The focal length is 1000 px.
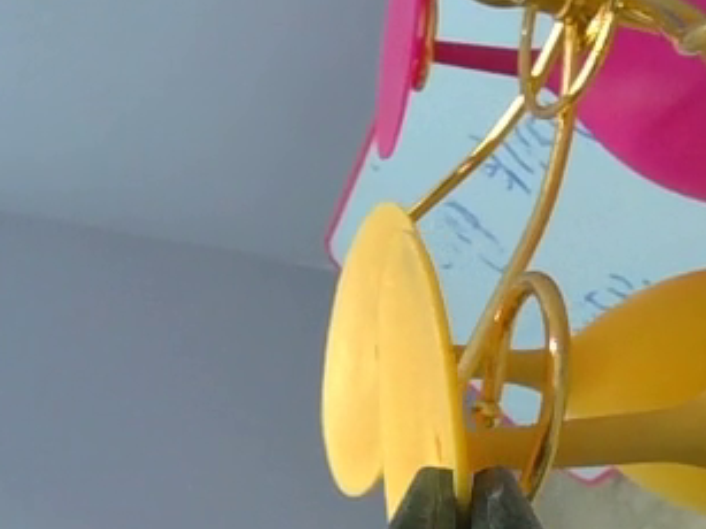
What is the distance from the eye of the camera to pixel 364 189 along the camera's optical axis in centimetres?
75.3

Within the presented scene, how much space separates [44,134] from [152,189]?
109 mm

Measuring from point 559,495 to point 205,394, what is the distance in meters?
0.361

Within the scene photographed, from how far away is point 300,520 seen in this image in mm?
966

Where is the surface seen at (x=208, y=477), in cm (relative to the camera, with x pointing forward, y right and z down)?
(96.5, -13.7, 20.5)

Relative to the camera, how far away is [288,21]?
0.749 m

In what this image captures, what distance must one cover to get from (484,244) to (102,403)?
1.489 feet

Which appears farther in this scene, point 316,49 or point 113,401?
point 113,401

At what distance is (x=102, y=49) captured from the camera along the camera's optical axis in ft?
2.604

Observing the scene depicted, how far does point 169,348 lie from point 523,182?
1.630 feet

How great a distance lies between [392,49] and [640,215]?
0.276 m

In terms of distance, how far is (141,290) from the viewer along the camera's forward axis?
40.64 inches

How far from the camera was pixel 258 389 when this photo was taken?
3.339ft

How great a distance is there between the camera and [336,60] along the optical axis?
78.7 cm

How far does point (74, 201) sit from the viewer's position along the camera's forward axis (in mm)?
1000

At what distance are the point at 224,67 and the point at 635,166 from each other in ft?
1.633

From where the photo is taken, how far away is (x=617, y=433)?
0.492 feet

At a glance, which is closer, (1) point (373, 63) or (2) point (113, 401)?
(1) point (373, 63)

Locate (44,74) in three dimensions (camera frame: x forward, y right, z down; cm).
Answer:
(82.6, -23.4, -14.3)

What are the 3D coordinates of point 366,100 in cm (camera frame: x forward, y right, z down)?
(82.8, 1.4, -13.0)
